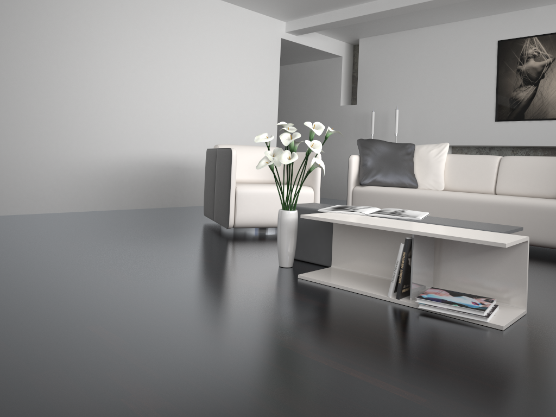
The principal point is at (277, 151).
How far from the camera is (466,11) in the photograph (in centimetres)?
587

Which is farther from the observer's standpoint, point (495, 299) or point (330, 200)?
point (330, 200)

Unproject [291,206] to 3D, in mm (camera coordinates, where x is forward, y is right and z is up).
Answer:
(2656, 74, -305)

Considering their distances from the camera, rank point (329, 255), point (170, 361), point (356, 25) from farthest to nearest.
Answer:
point (356, 25), point (329, 255), point (170, 361)

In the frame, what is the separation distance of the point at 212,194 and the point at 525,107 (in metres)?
3.93

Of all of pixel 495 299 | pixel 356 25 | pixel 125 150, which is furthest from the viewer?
pixel 356 25

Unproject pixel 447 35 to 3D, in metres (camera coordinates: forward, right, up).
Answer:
(6.37, 2.25, 1.54)

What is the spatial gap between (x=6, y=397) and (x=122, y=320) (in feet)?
1.82

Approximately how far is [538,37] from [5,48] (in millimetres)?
5607

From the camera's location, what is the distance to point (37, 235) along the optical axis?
10.7 ft

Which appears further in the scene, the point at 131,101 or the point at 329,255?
the point at 131,101

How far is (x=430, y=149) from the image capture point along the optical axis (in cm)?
449

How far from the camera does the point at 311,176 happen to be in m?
3.88

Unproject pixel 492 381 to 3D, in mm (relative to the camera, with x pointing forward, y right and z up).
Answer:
(1315, 591, -634)

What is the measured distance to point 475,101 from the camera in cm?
607

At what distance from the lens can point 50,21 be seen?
14.5ft

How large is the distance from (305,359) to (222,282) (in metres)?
0.91

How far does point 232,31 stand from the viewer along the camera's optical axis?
5.96m

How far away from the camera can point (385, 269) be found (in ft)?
7.79

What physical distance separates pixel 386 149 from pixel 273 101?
239 centimetres

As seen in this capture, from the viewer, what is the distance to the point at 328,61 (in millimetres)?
7775

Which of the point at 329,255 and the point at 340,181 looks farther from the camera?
the point at 340,181

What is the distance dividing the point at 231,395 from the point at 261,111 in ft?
17.4
